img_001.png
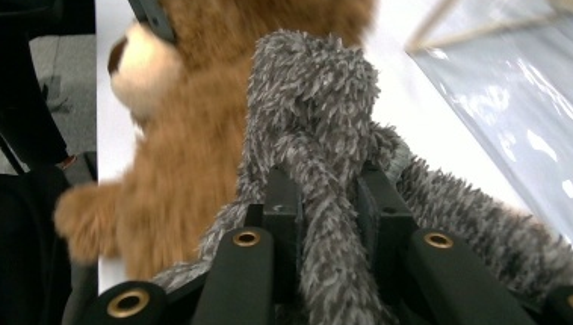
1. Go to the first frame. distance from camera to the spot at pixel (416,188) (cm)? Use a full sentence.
The image puts the spot at pixel (416,188) at a depth of 11.2 cm.
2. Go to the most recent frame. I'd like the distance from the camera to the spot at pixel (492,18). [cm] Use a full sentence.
In camera coordinates, the spot at pixel (492,18) has a depth of 35.9 cm.
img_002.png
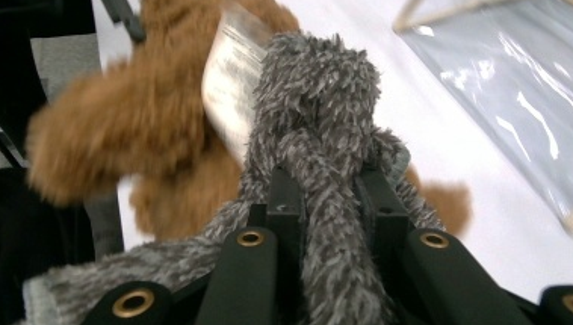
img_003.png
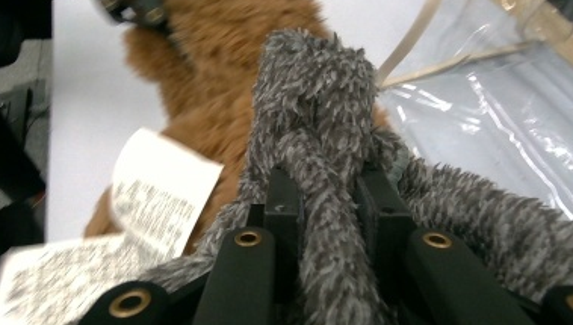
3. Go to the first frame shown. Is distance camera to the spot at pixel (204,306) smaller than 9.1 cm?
Yes.
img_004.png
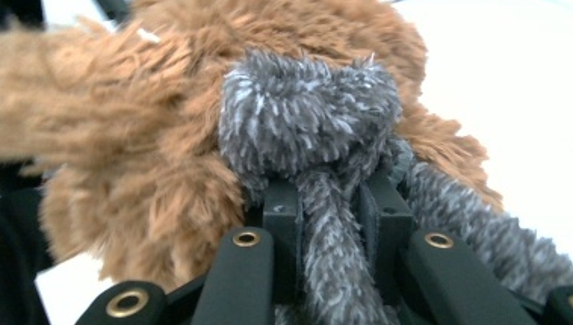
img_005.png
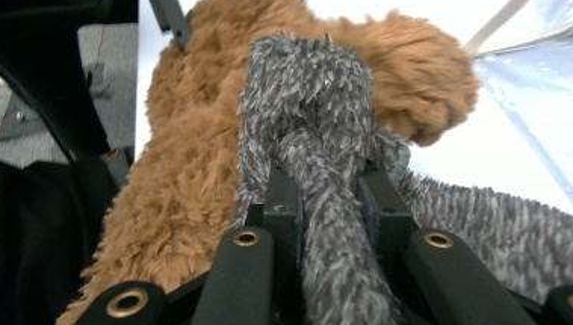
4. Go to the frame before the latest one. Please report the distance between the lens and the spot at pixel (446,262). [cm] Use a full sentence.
The camera is separated from the spot at pixel (446,262) by 6.3 cm.
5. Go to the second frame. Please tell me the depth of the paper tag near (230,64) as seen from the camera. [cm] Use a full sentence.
Judging by eye, the paper tag near (230,64) is 17.2 cm from the camera.
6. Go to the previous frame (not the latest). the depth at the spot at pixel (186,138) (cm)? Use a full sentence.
Relative to the camera, the spot at pixel (186,138) sits at a depth of 10.3 cm.
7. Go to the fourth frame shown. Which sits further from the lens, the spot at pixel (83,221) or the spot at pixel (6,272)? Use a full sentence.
Between the spot at pixel (83,221) and the spot at pixel (6,272), the one that lies farther from the camera is the spot at pixel (6,272).
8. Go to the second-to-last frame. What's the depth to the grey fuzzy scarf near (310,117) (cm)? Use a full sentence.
Judging by eye, the grey fuzzy scarf near (310,117) is 8.8 cm from the camera.
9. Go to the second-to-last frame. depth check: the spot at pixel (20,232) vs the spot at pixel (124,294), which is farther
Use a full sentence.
For the spot at pixel (20,232) versus the spot at pixel (124,294), the deeper object is the spot at pixel (20,232).
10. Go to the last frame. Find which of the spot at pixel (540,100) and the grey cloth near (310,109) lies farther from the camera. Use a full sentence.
Of the spot at pixel (540,100) and the grey cloth near (310,109), the one farther from the camera is the spot at pixel (540,100).
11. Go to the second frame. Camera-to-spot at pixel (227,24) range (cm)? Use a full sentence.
Looking through the camera, the spot at pixel (227,24) is about 17.8 cm away.
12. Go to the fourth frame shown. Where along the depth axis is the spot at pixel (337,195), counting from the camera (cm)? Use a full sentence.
The depth of the spot at pixel (337,195) is 8.6 cm.
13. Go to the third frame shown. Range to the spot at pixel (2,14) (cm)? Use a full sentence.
From where the picture was taken, the spot at pixel (2,14) is about 36.7 cm away.
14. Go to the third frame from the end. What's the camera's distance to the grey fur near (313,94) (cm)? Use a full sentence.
The grey fur near (313,94) has a depth from the camera of 10.0 cm.
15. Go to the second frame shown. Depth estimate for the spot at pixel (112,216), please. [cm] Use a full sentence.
The z-distance from the camera to the spot at pixel (112,216) is 32.5 cm.
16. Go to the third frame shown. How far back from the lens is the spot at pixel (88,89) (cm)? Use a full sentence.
Looking through the camera, the spot at pixel (88,89) is about 33.8 cm away.
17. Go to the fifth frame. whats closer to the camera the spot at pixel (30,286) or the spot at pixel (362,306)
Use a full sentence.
Of the two, the spot at pixel (30,286) and the spot at pixel (362,306), the one nearest the camera is the spot at pixel (362,306).
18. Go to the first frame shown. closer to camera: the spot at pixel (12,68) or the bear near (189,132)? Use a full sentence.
Between the spot at pixel (12,68) and the bear near (189,132), the lens is nearest to the bear near (189,132).
